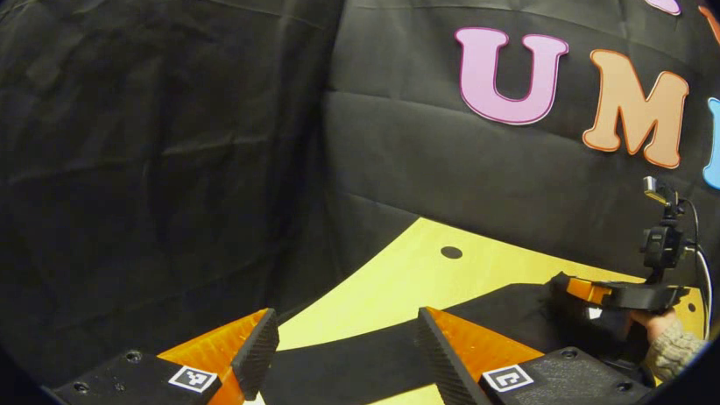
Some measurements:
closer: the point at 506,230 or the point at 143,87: point at 143,87
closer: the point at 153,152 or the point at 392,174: point at 153,152
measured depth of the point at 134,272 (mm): 391
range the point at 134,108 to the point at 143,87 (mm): 47
